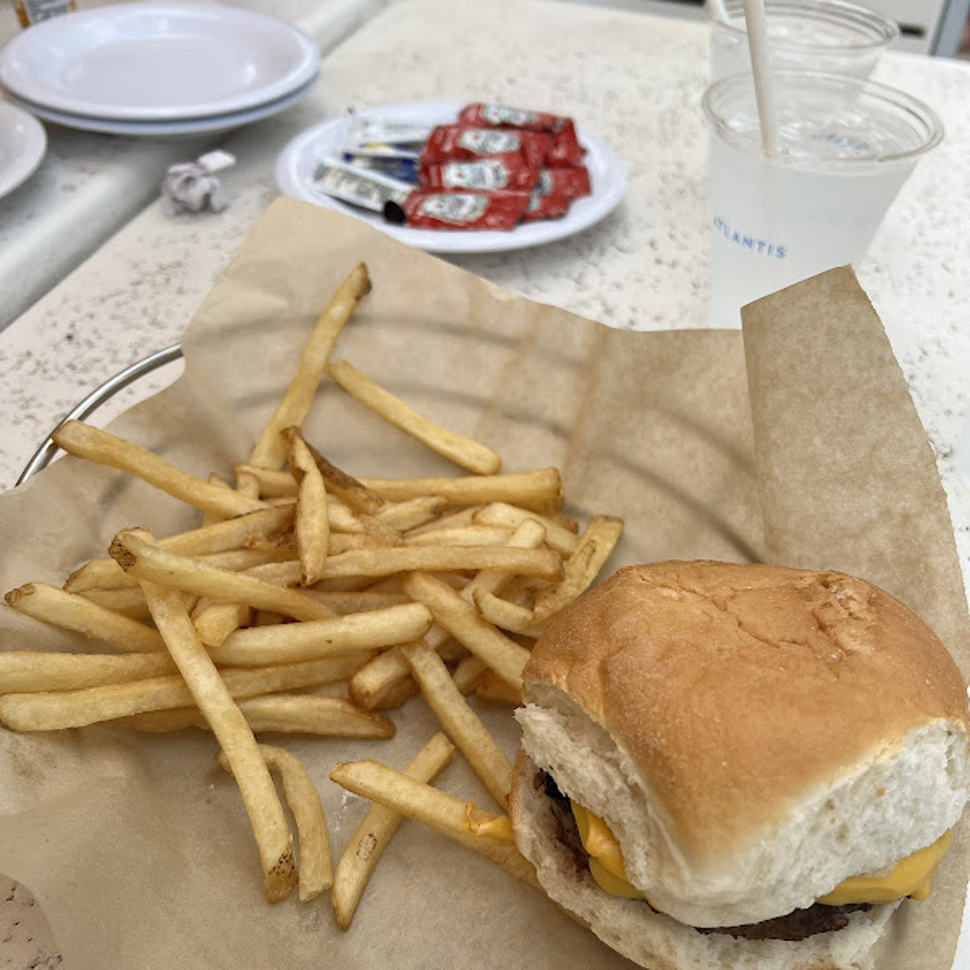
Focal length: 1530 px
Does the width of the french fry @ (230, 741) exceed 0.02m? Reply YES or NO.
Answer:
NO
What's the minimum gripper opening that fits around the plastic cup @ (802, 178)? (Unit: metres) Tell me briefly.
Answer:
The estimated width of the plastic cup @ (802, 178) is 0.107m.
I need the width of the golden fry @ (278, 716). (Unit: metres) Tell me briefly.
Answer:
The breadth of the golden fry @ (278, 716) is about 0.012m.
